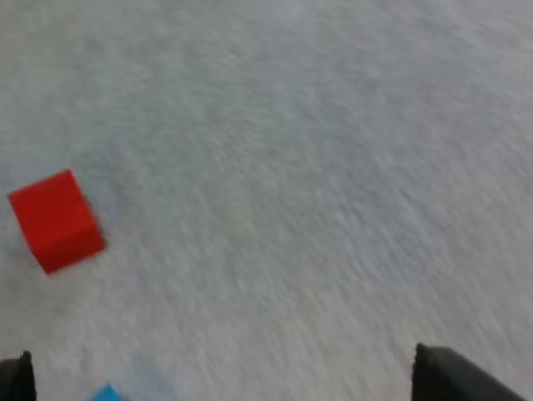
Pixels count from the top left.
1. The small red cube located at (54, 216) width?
0.038 metres
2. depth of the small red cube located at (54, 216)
0.382 metres
